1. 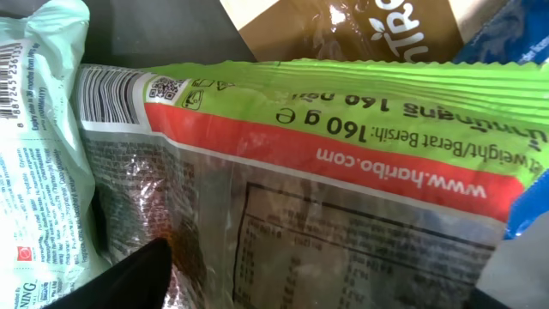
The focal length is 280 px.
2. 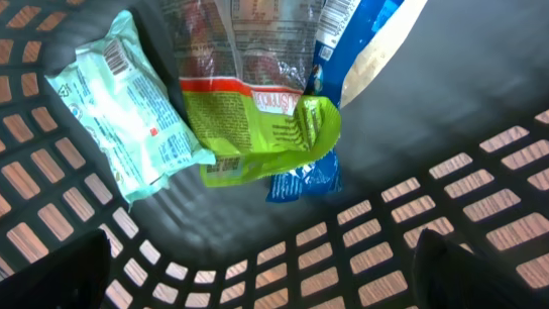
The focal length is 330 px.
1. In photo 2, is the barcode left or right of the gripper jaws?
left
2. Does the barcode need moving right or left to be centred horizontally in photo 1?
right
